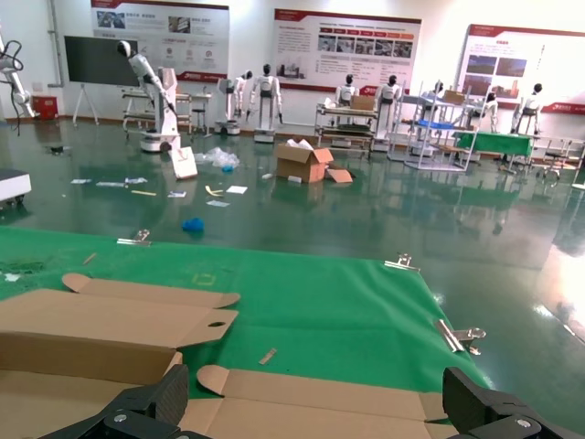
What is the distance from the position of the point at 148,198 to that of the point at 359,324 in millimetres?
3241

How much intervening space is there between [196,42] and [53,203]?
4189mm

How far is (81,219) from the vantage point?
111.75 inches

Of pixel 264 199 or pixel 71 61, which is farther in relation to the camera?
pixel 71 61

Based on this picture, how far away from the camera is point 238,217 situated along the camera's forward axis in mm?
3180

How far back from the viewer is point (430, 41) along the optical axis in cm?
579.8

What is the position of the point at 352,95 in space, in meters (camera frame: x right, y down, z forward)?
(0.984, -2.147, 6.077)

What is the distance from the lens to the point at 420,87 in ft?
19.670

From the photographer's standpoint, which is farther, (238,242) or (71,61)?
(71,61)

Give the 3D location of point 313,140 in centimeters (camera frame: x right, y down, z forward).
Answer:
(34.3, -143.4, 631.1)

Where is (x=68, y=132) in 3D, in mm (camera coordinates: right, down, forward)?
(-3767, -1494, 5902)

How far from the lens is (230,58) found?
6.174m

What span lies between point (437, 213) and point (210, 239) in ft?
7.427

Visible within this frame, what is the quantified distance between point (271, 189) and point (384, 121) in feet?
9.673

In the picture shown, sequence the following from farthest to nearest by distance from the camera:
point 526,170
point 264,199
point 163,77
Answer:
1. point 526,170
2. point 163,77
3. point 264,199

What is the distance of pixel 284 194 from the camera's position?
3908 millimetres

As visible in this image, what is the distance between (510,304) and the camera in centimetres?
206.3

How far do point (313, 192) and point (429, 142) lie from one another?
9.664 feet

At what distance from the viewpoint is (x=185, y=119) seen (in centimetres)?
629.5

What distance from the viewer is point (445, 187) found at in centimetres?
447.8

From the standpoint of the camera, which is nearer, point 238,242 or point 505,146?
point 238,242

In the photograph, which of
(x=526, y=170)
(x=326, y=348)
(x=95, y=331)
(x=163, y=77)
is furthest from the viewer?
(x=526, y=170)

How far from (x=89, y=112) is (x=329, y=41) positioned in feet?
14.924
